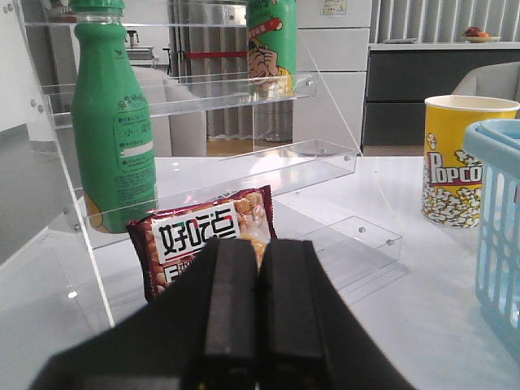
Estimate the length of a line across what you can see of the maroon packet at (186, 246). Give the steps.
Real size ≈ 13.3 cm
Edges: (139, 259), (272, 223)
Apparent size = √((272 − 139)² + (259 − 223)²) = 138 px
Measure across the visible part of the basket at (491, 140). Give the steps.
Real size ≈ 19.9 cm
Edges: (491, 119), (491, 327)
Apparent size = 327 − 119 = 208 px
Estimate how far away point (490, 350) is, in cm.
36.1
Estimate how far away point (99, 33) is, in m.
0.320
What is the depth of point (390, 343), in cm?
37.2
